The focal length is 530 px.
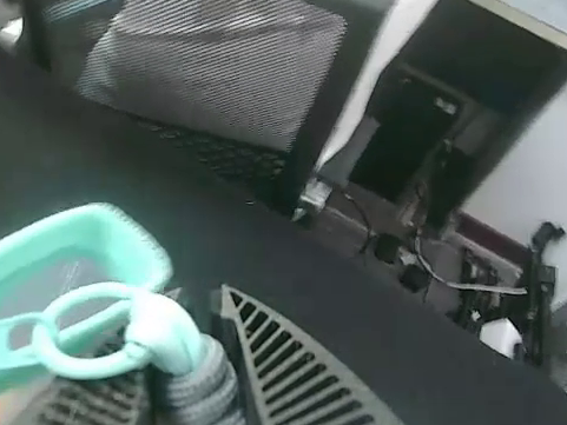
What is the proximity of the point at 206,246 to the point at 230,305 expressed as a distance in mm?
298

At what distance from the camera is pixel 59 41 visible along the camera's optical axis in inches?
21.23

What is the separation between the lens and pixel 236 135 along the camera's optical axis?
0.553 m

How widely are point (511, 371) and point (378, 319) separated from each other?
4.28 inches

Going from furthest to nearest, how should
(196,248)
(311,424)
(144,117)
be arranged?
(144,117) > (196,248) > (311,424)

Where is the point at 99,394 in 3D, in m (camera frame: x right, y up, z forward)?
(-0.032, -0.031, 0.089)

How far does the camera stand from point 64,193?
1.340 ft

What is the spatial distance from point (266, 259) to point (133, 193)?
4.77 inches

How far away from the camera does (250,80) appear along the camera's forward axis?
503 millimetres

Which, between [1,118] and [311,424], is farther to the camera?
[1,118]

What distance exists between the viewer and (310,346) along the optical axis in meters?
0.101

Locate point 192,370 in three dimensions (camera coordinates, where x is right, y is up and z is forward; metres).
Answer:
(-0.018, -0.031, 0.101)

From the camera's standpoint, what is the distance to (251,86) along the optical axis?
1.666 feet

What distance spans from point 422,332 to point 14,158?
0.350 metres

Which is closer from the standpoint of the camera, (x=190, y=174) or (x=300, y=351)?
(x=300, y=351)

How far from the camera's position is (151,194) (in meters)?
0.435

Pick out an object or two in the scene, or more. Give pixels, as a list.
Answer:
- cord (190, 411)

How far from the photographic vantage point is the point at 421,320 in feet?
1.385
